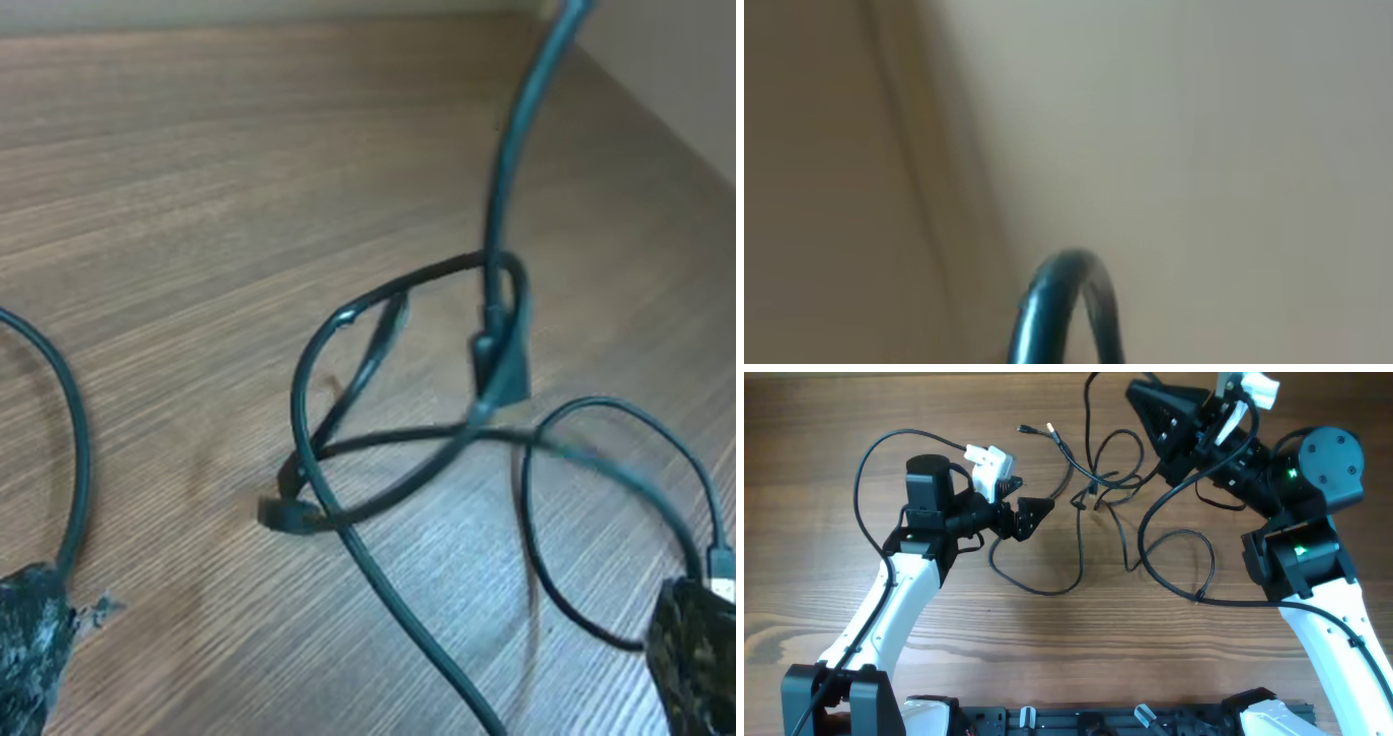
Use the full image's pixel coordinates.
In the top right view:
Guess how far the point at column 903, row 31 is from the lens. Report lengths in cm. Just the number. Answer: 97.4
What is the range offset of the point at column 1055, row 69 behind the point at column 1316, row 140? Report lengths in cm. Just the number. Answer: 24.7
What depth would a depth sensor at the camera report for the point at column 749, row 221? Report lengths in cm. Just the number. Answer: 87.8
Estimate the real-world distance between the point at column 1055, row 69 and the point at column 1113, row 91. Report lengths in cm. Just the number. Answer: 9.9
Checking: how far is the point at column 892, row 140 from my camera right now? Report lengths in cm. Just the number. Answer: 97.5
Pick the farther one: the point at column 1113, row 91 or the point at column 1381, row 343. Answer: point at column 1113, row 91
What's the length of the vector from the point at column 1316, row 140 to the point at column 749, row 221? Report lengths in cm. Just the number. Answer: 69.3
